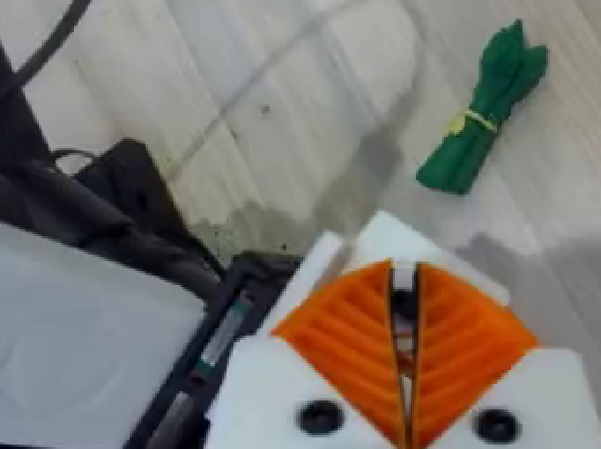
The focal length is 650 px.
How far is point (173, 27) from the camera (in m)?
0.43
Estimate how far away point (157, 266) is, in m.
0.22
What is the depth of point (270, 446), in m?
0.13
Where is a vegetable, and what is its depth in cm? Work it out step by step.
Position in the image: (485, 108)
Edges: (431, 189), (527, 41)
Span in the image = √((527 − 431)² + (189 − 41)²) = 176 px
True span ≈ 9.4 cm
Depth = focal length × true span ÷ span in the image = 650 × 9.4 ÷ 176 = 34.7 cm
